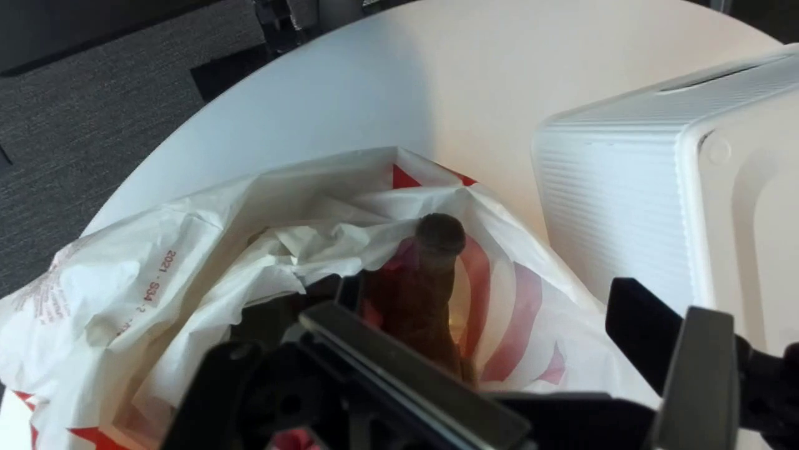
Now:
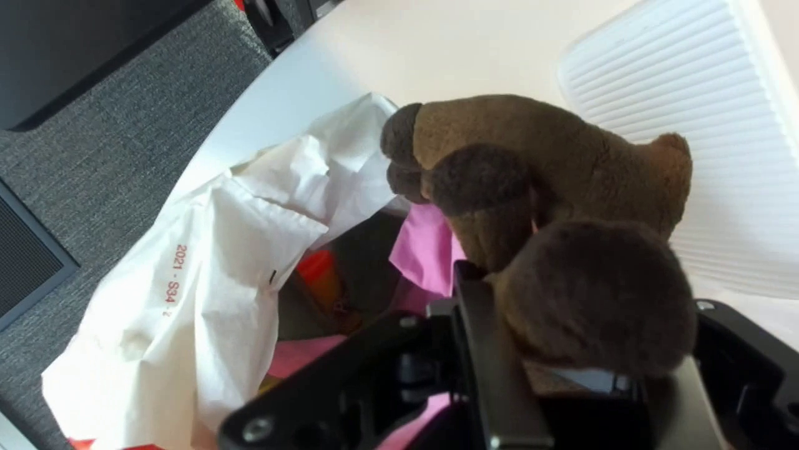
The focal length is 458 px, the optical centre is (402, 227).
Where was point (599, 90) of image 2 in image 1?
[560, 172]
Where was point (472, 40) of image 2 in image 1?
[463, 91]
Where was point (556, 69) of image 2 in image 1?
[530, 136]
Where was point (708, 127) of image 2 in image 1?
[633, 242]
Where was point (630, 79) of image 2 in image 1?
[586, 176]
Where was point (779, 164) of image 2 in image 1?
[676, 293]
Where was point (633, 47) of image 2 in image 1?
[595, 153]
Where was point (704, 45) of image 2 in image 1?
[647, 180]
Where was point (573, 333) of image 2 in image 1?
on the gripper
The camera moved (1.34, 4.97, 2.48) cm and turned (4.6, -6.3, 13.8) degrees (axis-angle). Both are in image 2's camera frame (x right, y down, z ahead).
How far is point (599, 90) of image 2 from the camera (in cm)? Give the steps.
Same point in image 1: (560, 172)
Lens distortion: small
Without the rotation = (560, 172) rotated by (-4.6, 6.3, -13.8) degrees = (602, 164)
Shift in y = 164 - 90 = 74 px
Pixels from centre = 164 - 227 = -63 px
Depth = (focal length * move down - pixels from centre * move ahead) / shift = (458 * 4.97 - (-63) * 2.48) / 74 = (2276.26 - (-156.24)) / 74 = 2432.5 / 74 = 32.9 cm
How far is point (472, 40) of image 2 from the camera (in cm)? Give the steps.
Same point in image 1: (463, 91)
Lens distortion: small
Without the rotation = (463, 91) rotated by (-4.6, 6.3, -13.8) degrees = (483, 111)
Shift in y = 111 - 40 = 71 px
Pixels from centre = 111 - 227 = -116 px
Depth = (focal length * move down - pixels from centre * move ahead) / shift = (458 * 4.97 - (-116) * 2.48) / 71 = (2276.26 - (-287.68)) / 71 = 2563.94 / 71 = 36.1 cm
